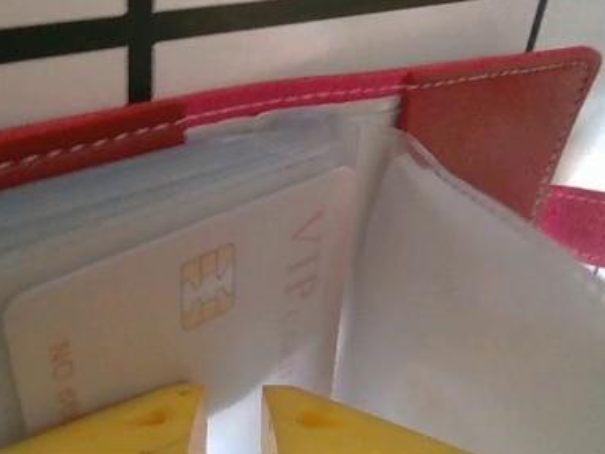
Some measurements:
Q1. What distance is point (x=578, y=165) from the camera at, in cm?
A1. 19.8 centimetres

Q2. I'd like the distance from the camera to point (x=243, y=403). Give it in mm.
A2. 107 millimetres

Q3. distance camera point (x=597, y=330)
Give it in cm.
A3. 10.0 centimetres

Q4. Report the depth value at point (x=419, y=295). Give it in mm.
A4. 118 millimetres

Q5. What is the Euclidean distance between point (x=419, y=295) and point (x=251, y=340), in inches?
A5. 1.3 inches

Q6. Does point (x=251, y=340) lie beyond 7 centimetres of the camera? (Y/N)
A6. Y

